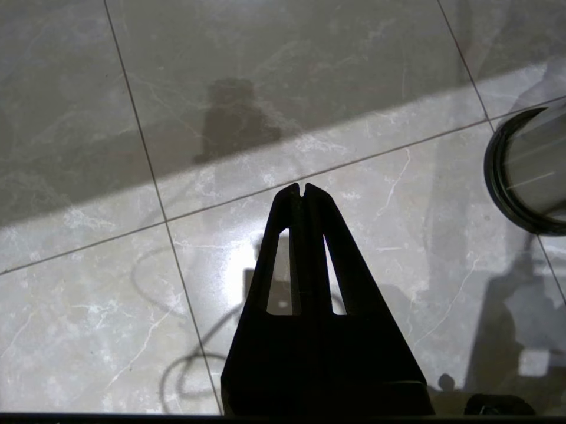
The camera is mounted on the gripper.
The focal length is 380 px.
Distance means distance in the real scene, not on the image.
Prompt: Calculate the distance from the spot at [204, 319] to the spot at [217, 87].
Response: About 0.416 meters

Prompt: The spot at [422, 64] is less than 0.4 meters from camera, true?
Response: No

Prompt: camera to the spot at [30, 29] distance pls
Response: About 0.716 meters

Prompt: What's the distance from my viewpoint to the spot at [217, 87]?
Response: About 0.708 meters

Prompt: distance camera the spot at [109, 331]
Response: About 0.629 meters

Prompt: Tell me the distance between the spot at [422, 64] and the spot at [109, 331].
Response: About 0.733 meters

